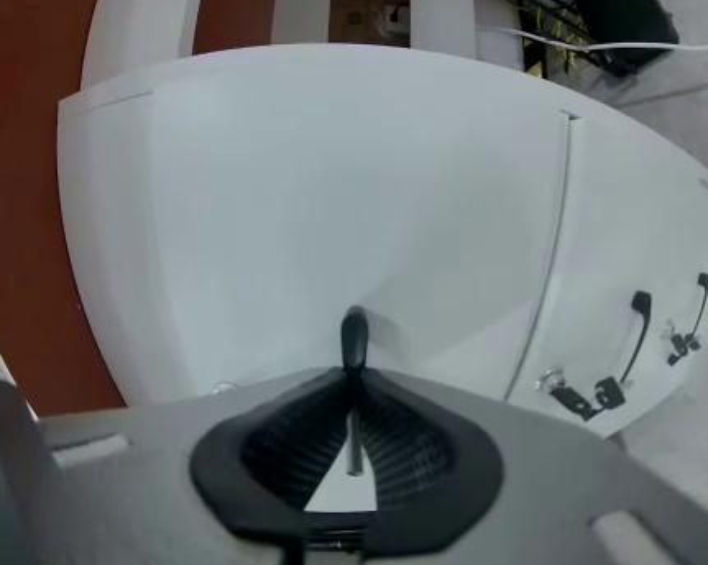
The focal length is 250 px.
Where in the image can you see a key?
(572, 398)

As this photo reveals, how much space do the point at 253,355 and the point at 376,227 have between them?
89 mm

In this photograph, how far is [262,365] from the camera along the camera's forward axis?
125 mm

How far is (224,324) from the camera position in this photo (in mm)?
117

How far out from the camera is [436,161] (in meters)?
0.087

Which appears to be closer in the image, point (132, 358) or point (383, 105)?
point (383, 105)

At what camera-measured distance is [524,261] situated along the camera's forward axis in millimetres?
104

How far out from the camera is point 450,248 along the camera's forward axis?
101mm

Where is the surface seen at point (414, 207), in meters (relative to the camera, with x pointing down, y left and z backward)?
(-0.029, -0.024, -0.094)

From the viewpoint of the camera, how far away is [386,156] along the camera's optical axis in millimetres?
87

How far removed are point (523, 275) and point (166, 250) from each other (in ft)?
0.561

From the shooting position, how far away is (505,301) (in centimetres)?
11.1

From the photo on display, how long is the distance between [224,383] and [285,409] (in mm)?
75

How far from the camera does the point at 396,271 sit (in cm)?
10.4

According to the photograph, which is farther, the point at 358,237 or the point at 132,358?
the point at 132,358

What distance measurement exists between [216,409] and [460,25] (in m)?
0.730

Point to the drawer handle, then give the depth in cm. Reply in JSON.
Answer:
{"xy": [352, 335], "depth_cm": 11.2}

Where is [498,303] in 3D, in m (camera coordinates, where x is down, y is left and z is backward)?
(0.011, -0.070, -0.112)
